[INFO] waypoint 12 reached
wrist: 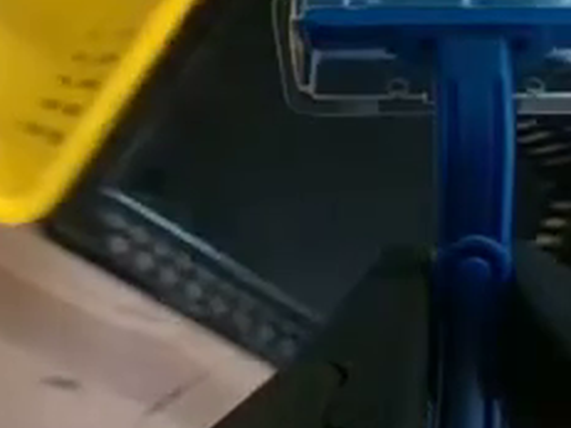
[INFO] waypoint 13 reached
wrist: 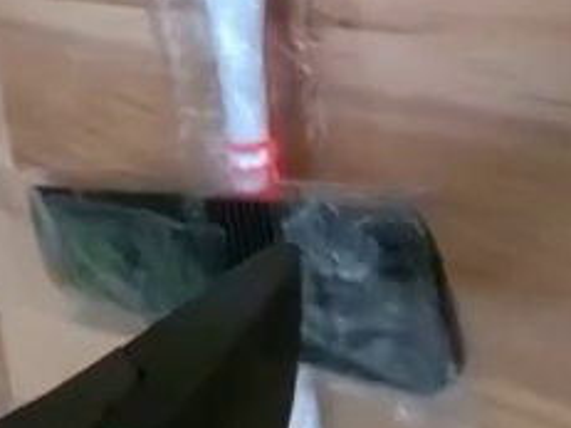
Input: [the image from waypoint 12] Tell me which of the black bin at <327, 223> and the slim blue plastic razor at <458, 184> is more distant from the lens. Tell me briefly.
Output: The black bin sits farther back.
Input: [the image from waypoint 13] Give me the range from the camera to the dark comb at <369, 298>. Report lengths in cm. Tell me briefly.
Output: The dark comb at <369, 298> sits about 13.7 centimetres away.
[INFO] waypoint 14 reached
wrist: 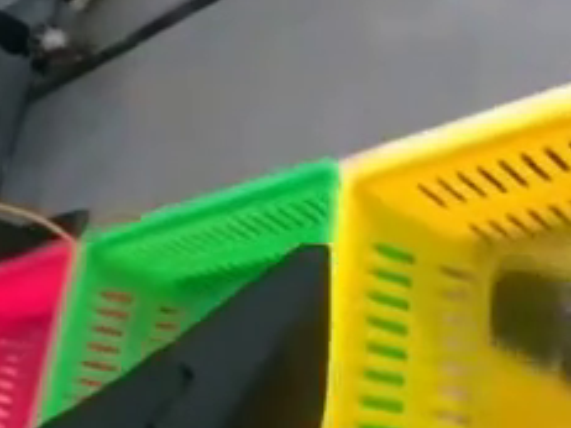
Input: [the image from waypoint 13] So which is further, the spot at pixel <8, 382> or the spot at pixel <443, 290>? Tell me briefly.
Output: The more distant is the spot at pixel <8, 382>.
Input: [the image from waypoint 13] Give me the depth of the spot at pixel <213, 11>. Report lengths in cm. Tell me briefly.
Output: About 13.6 centimetres.
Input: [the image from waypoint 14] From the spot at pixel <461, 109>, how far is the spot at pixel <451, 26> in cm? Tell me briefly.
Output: Approximately 21.0 centimetres.
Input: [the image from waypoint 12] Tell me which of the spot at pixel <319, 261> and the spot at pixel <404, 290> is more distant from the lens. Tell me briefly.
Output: Looks like the spot at pixel <319, 261>.
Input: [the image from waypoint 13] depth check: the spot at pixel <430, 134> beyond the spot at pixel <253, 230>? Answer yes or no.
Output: no
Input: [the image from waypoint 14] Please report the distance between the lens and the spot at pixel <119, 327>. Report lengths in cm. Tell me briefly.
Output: About 34.7 centimetres.
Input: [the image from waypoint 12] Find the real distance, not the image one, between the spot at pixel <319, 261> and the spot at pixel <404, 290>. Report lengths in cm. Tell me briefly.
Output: Close to 15.9 centimetres.
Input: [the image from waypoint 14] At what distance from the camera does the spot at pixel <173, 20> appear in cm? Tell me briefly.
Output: Close to 256.6 centimetres.
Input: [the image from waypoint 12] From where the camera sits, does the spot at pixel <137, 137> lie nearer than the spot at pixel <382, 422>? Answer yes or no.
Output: no
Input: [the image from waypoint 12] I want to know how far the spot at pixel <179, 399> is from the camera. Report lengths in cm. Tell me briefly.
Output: Maybe 23.6 centimetres.
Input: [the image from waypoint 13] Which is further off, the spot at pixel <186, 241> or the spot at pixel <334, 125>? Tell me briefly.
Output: the spot at pixel <186, 241>
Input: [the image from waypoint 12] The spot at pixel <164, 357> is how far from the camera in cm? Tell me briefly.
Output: That's 23.4 centimetres.
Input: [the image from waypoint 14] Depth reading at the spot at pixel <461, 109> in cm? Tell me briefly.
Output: Looks like 147.2 centimetres.
